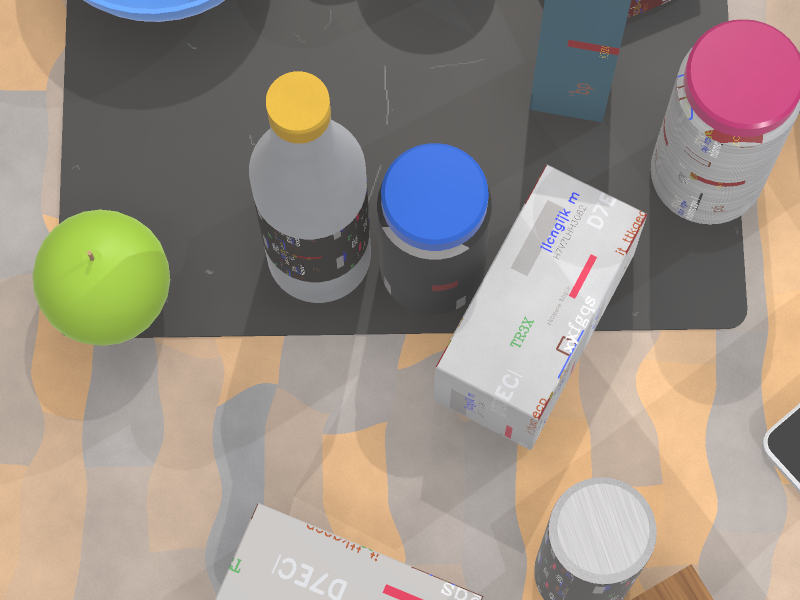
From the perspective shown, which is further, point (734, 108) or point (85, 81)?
point (85, 81)

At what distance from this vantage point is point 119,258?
3.677 feet

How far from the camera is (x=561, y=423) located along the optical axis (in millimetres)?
1164

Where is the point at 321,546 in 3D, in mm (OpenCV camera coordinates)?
(-41, 128, 1074)

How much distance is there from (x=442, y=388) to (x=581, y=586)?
0.155 metres

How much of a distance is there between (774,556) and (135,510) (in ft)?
1.165

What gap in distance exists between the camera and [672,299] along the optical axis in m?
1.183

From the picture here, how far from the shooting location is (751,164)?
3.607ft

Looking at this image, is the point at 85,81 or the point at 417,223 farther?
the point at 85,81

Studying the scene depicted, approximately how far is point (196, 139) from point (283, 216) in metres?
0.182

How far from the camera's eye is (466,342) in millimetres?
1100

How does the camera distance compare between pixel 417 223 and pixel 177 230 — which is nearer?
pixel 417 223

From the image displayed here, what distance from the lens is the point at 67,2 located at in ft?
4.065

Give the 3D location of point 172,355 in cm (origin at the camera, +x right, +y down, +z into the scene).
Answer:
(-13.0, 3.2, 117.7)

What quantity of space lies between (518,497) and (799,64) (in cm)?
28.4

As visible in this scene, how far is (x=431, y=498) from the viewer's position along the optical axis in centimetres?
115.2

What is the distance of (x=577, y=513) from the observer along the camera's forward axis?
39.91 inches
